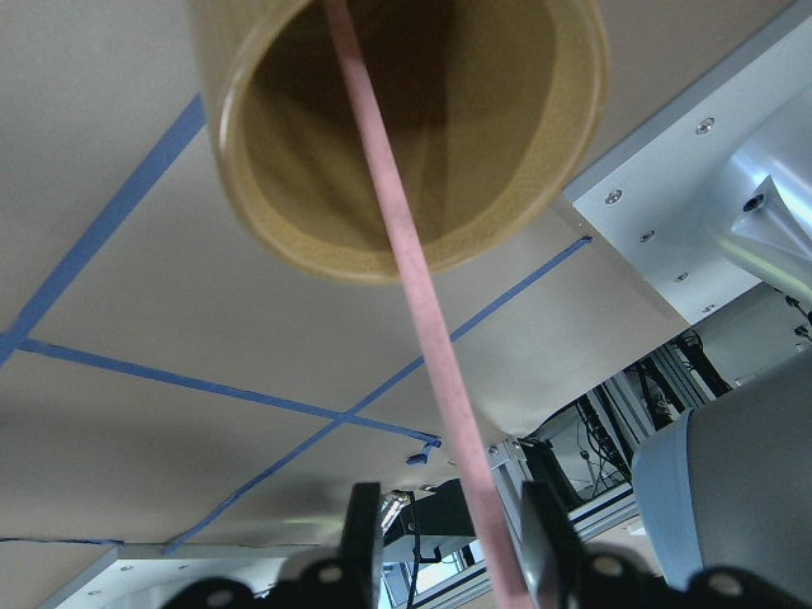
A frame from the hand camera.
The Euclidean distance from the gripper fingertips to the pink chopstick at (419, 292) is 6.5 cm.
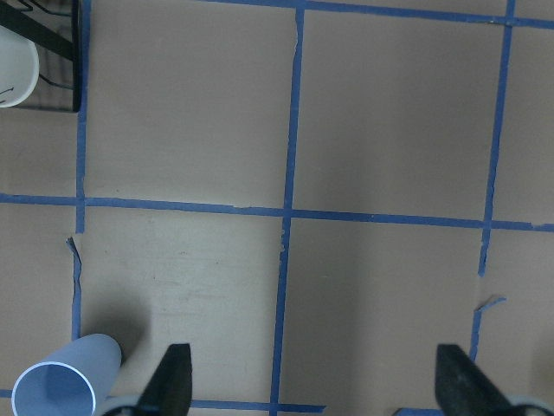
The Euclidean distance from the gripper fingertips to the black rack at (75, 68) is 43.4 cm.
